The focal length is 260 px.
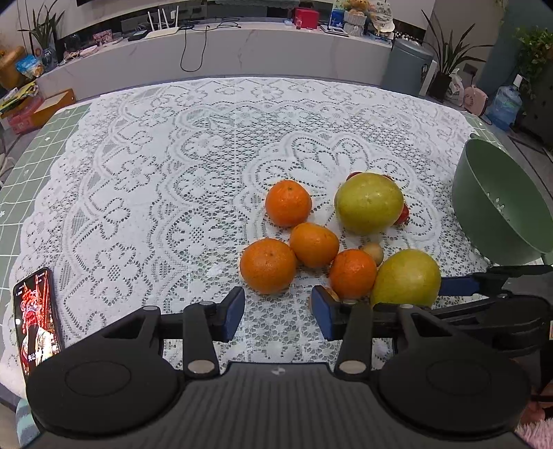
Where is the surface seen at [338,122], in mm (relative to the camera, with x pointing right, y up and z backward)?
(98, 179, -390)

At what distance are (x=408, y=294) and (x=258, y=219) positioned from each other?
0.537ft

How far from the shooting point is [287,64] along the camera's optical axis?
1.311m

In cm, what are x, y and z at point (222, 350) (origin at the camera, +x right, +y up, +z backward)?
(-4.6, -9.9, -19.3)

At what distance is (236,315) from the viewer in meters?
0.122

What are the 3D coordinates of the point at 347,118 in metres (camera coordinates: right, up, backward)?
(0.117, 0.191, -0.398)

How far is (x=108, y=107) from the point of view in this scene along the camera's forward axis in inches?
15.43

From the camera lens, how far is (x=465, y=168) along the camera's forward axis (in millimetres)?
243

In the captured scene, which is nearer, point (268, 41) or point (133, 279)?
point (133, 279)

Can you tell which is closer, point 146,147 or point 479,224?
point 479,224

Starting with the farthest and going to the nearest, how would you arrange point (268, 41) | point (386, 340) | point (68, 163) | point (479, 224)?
point (268, 41), point (68, 163), point (479, 224), point (386, 340)

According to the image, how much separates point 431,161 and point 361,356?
40.0cm

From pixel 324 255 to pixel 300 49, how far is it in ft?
4.890

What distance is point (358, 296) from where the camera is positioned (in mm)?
206

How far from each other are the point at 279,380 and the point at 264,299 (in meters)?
0.169

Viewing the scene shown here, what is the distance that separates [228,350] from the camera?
7.65 inches

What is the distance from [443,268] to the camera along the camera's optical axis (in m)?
0.253

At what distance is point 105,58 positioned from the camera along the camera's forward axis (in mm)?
1032

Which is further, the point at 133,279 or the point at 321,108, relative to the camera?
the point at 321,108

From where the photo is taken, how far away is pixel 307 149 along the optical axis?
0.339 m

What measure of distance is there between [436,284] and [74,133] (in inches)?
23.13

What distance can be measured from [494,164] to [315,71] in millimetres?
1392

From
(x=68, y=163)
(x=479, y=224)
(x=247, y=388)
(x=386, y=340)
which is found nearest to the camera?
(x=247, y=388)
